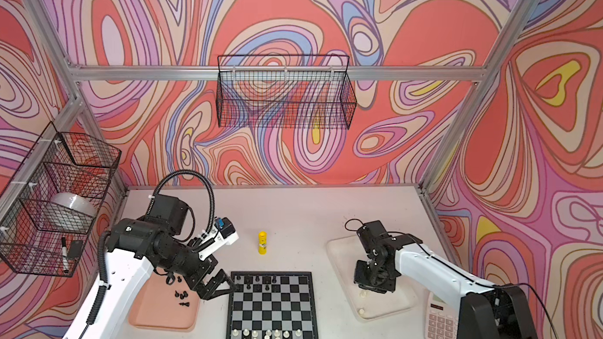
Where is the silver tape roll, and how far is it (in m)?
(74, 202), 0.753 m
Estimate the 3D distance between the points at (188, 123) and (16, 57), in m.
0.466
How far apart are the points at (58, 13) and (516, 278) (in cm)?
136.5
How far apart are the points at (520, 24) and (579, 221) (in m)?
0.528
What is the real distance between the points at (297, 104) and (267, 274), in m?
0.552
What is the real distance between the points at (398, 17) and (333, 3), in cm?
17.9
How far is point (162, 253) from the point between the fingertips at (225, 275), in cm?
22.1
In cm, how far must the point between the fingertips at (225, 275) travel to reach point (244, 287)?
24.4
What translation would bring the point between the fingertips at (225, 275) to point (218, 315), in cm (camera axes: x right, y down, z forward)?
-4.1, 15.2, 20.3
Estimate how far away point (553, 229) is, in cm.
72.4
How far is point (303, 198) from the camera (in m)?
1.259
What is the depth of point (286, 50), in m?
0.907
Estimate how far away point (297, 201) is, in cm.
124.1
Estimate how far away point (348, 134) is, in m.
1.127
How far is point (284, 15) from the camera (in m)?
0.846
